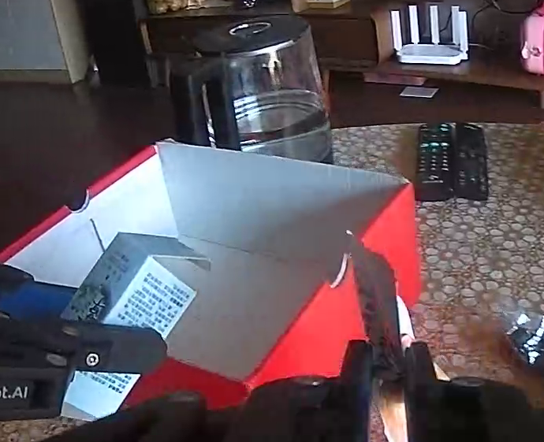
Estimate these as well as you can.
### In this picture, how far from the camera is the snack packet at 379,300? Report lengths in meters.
0.136 meters or so.

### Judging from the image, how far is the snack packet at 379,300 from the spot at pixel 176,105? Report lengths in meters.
I'd say 0.461 meters.

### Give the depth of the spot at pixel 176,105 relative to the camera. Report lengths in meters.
It's about 0.561 meters away.

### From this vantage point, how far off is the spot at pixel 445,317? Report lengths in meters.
It's about 0.449 meters away.

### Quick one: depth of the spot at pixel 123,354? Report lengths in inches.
Looks like 8.5 inches.

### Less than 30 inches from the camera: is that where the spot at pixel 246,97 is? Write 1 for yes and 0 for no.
1

